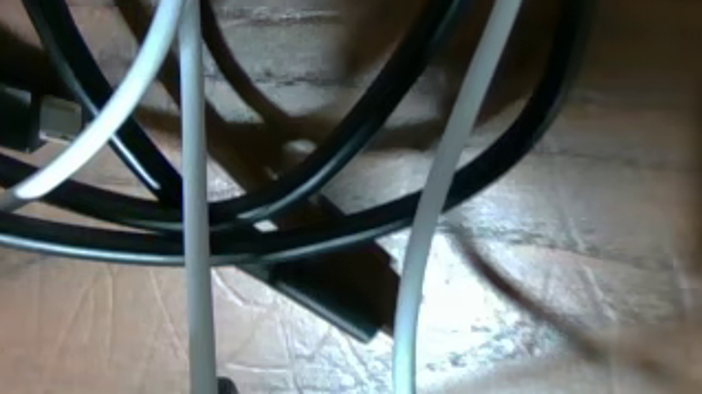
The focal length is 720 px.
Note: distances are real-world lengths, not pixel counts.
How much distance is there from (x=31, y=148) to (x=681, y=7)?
9.4 centimetres

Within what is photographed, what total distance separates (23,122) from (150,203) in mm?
21

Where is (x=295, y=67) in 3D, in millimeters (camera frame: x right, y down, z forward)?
(-7, -18, 103)

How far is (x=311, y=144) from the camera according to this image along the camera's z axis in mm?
107

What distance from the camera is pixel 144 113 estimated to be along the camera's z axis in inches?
4.34

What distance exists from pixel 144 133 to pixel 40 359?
53mm

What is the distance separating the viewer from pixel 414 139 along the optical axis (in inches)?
4.09

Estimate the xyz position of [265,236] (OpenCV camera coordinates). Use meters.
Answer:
(-0.012, 0.006, 0.106)

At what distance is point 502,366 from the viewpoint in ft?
0.390

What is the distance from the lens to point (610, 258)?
107mm

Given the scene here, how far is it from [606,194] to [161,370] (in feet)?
0.271

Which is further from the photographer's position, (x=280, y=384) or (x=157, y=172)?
(x=280, y=384)

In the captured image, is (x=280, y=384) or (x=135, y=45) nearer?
(x=135, y=45)

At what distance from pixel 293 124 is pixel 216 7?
0.75 inches

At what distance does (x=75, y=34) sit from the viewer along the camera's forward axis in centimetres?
9.8

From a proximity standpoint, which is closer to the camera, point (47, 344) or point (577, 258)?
point (577, 258)

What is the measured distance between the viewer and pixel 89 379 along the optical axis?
136 millimetres

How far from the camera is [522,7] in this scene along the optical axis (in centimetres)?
9.3

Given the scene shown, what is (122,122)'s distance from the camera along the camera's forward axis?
9.8 cm

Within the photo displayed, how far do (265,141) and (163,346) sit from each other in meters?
0.044

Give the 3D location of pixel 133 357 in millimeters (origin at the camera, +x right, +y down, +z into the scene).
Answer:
(-37, 28, 132)
